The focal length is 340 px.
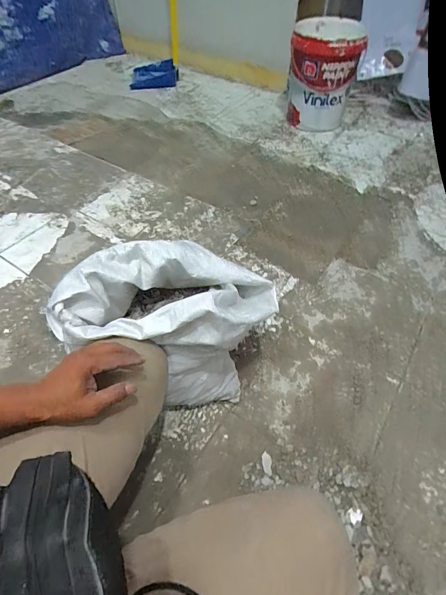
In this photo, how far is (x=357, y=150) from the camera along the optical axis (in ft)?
4.851

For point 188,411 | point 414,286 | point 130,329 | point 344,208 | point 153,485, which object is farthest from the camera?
point 344,208

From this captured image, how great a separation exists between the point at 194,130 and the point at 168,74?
2.031 feet

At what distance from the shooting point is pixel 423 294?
968 mm

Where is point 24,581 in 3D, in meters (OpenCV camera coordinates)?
(-0.128, 0.183, 0.218)

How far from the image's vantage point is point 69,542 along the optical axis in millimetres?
241

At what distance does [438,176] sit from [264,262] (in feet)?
2.752

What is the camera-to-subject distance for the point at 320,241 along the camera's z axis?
1131mm

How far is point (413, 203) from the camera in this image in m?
1.225

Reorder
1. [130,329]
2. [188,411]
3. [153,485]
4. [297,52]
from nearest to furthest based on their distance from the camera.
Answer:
1. [130,329]
2. [153,485]
3. [188,411]
4. [297,52]

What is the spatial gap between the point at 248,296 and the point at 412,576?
57.8 centimetres

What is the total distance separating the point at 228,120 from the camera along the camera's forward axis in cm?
171.4

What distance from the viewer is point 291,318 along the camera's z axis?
0.922 meters

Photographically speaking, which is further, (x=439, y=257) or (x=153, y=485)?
(x=439, y=257)

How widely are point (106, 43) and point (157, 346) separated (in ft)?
7.667

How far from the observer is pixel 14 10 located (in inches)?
59.19

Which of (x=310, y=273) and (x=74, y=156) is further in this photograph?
(x=74, y=156)

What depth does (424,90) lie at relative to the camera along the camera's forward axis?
1.556 metres

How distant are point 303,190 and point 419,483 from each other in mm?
1019

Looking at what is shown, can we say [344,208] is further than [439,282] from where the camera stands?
Yes

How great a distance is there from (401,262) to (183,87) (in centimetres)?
161.7

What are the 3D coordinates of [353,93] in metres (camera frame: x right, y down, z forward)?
(0.677, -1.056, 1.744)

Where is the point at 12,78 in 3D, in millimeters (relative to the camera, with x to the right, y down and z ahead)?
(-1100, -1148, 1766)
